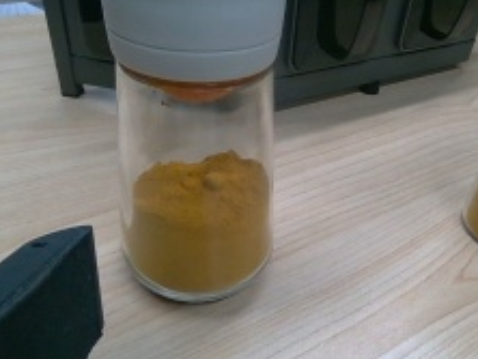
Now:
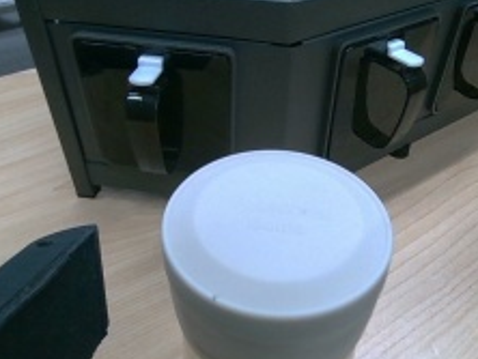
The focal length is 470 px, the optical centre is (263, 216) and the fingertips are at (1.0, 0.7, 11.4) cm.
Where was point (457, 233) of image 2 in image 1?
[415, 146]
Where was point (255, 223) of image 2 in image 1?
out of view
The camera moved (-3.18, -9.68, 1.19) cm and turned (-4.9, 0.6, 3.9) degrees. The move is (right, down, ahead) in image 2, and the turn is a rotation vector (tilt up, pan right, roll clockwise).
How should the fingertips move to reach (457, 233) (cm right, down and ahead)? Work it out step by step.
In image 1: (415, 146)
Lens distortion: small
With the camera's turn undone = (415, 146) rotated by (4.9, -0.6, -3.9) degrees = (406, 94)
Shift in y = 94 - 233 = -139 px
Pixels from centre = 94 - 216 = -122 px
Depth = (focal length × move down - pixels from centre × move ahead) / shift = (470 × (-9.68) - (-122) × 1.19) / (-139) = (-4549.6 - (-145.18)) / (-139) = -4404.42 / (-139) = 31.7 cm
Right of the camera = (x - centre x) × depth / focal length = (457 - 263) × 31.7 / 470 = 13.1 cm
Down from the camera = (y - centre y) × depth / focal length = (233 - 216) × 31.7 / 470 = 1.1 cm
From the fingertips = (right, down, depth) - fingertips = (13.1, 1.1, 31.7) - (1.0, 0.7, 11.4) = (12.1, 0.4, 20.3) cm
Between the fingers? no
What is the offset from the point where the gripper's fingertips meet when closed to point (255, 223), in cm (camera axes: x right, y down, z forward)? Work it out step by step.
In image 1: out of view, so can't triangulate
Depth ≈ 12.0 cm
Right of the camera = (x - centre x) × depth / focal length = (255 - 263) × 12.0 / 470 = -0.2 cm
Down from the camera = (y - centre y) × depth / focal length = (223 - 216) × 12.0 / 470 = 0.2 cm
From the fingertips = (right, down, depth) - fingertips = (-0.2, 0.2, 12.0) - (1.0, 0.7, 11.4) = (-1.2, -0.5, 0.6) cm
Between the fingers? maybe
